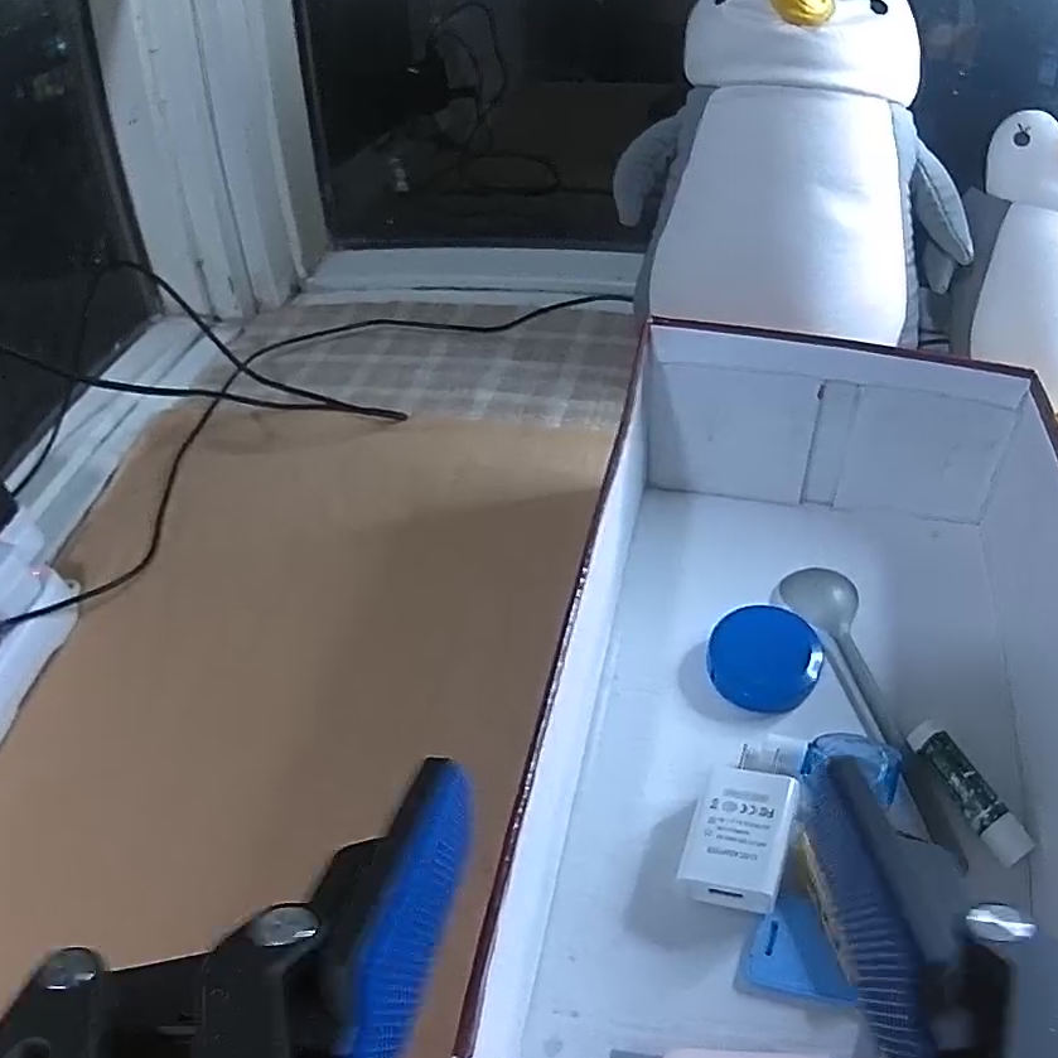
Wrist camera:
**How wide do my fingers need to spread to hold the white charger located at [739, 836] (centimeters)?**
Maybe 3.4 cm.

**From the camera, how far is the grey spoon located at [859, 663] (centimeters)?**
32.6 cm, roughly.

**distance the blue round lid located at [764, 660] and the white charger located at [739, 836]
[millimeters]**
It comes to 85 mm.

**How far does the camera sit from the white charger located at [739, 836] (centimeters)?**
Roughly 25.3 cm.

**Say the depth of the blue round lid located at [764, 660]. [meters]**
Approximately 0.316 m.

